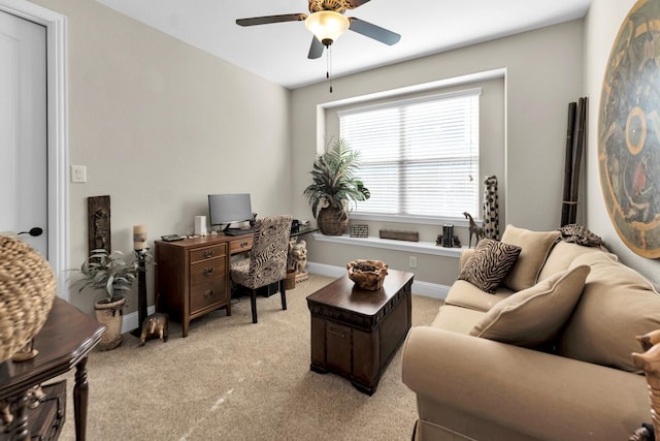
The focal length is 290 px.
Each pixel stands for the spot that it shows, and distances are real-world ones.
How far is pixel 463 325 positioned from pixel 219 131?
311cm

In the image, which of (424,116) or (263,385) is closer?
(263,385)

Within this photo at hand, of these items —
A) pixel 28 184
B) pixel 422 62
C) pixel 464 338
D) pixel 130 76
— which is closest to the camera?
pixel 464 338

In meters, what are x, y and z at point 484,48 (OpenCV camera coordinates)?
(1.60, -1.79, 3.06)

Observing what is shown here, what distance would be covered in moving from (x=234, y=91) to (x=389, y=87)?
6.15 ft

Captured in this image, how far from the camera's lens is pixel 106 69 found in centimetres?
243

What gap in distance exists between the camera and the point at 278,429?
151 centimetres

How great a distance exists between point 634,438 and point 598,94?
239 centimetres

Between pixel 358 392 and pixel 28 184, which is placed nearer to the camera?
pixel 358 392

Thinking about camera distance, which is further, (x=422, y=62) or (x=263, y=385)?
(x=422, y=62)

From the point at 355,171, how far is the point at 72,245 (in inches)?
127

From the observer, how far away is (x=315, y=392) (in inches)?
69.8

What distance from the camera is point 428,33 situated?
2.87m

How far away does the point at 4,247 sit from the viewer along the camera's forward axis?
1.85ft

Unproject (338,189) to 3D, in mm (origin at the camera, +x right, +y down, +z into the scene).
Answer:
(117, -413, 3936)

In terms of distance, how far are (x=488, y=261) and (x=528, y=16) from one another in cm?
225

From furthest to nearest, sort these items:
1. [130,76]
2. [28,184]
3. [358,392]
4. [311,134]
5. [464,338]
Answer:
[311,134]
[130,76]
[28,184]
[358,392]
[464,338]

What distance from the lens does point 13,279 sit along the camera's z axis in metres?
0.53

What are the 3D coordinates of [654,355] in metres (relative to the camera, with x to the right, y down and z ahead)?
(0.65, 0.27, 0.59)

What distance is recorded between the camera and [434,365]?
0.98m

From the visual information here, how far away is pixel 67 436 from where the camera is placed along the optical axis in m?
1.47

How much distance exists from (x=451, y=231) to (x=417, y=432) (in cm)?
259

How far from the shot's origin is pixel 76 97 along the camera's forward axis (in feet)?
7.46
